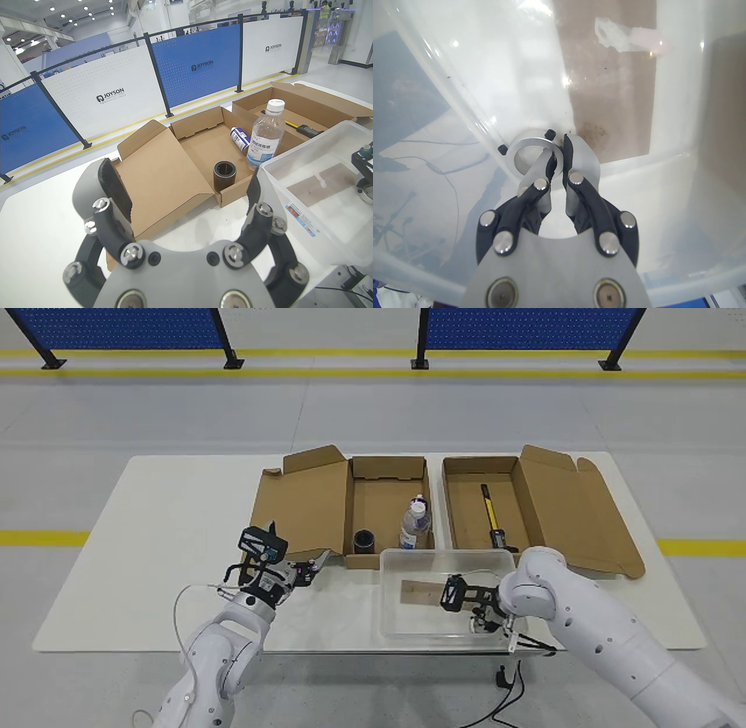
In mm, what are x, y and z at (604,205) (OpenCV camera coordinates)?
(24, 30, 72)

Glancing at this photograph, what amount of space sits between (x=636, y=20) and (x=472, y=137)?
14.2cm

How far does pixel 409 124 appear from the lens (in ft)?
0.36

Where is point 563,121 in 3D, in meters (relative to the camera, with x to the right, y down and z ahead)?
(0.004, -0.021, 0.110)

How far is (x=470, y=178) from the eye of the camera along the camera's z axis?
146 mm

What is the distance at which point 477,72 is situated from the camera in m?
0.09

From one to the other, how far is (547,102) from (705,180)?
0.18 m

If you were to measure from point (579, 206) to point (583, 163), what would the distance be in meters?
0.03

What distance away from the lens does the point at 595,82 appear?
94 mm

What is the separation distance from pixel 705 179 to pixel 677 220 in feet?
0.35

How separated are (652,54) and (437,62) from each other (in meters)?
0.14

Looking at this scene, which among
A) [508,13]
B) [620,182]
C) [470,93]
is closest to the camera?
[508,13]

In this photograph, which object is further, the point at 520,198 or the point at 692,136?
the point at 692,136

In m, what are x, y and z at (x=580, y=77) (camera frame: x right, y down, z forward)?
(0.014, -0.047, 0.092)

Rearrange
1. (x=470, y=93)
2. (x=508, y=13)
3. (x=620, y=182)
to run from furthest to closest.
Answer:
(x=620, y=182)
(x=470, y=93)
(x=508, y=13)

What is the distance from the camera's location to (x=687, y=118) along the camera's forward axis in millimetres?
109

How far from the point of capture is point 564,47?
0.08 m

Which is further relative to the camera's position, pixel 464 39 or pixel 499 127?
pixel 499 127

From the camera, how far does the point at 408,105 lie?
99mm

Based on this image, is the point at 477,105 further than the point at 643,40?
Yes

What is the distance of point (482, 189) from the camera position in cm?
15.5

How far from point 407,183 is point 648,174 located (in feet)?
0.92

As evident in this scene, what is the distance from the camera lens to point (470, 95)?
99mm
